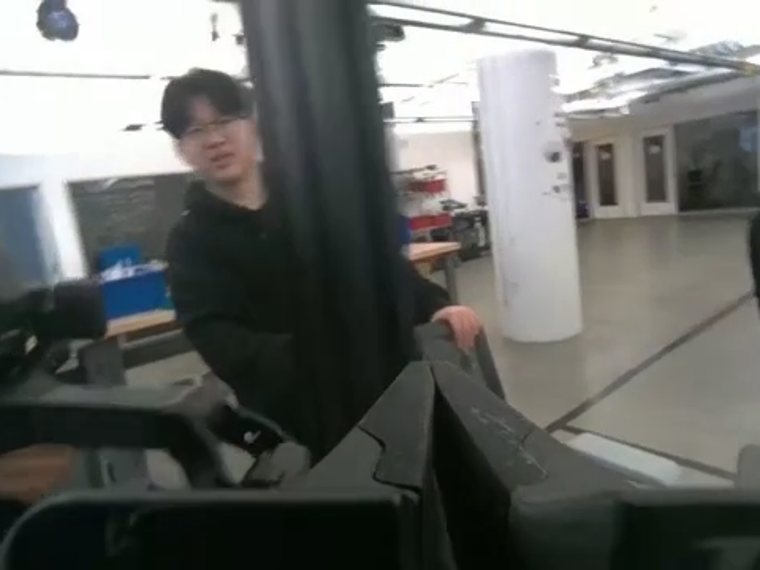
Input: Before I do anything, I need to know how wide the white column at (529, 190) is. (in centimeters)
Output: 61.6
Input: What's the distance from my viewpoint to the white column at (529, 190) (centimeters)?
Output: 367.7
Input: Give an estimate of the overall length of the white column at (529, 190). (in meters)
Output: 2.077
